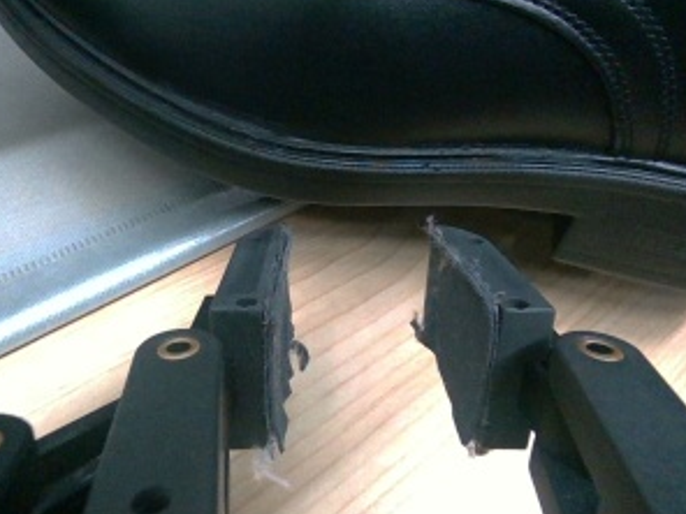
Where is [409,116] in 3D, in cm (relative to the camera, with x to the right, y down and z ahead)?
(1.6, -3.5, 12.7)

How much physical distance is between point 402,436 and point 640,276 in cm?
8.6

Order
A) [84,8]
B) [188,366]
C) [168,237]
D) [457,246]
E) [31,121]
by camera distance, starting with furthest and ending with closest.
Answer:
[31,121] → [168,237] → [84,8] → [457,246] → [188,366]

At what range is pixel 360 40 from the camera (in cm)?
11.8

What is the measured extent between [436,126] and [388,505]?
0.10 m

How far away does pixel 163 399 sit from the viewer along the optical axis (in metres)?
0.06

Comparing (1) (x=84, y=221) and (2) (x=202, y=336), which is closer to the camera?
(2) (x=202, y=336)

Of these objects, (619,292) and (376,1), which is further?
(619,292)

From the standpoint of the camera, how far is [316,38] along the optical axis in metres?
0.12

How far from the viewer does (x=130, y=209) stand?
18.0 cm

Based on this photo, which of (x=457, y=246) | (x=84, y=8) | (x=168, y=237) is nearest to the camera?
(x=457, y=246)

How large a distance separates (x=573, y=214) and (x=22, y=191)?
18.5cm

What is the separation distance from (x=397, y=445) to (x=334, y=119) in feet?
0.31

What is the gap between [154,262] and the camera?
0.547ft

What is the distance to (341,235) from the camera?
0.19m

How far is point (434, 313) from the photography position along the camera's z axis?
10.5 cm

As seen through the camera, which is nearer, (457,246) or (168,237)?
(457,246)

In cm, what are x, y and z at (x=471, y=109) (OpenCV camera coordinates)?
(3.1, -3.6, 12.4)

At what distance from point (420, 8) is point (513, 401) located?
85 millimetres

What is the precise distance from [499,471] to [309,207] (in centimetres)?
11.1

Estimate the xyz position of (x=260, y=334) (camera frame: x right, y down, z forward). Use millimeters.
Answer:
(-12, 11, 73)

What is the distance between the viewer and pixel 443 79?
12.0 centimetres

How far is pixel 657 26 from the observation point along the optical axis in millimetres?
108
